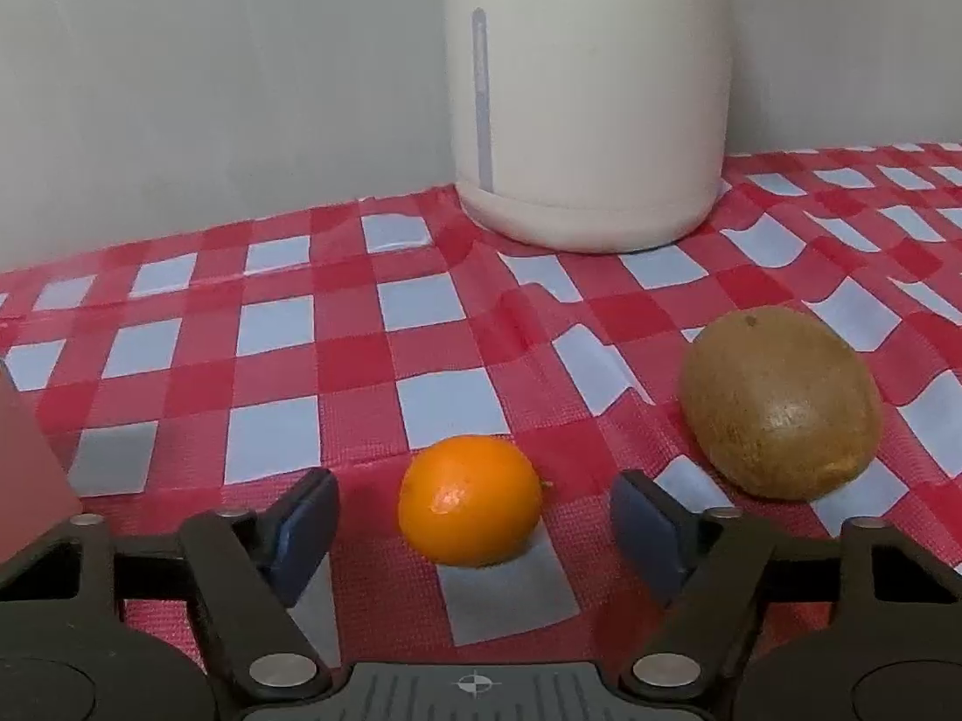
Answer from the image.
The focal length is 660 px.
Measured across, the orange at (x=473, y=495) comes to 3.2cm.
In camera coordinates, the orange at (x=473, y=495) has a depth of 13.7cm.
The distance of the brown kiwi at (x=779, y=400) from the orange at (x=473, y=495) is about 7.5cm.
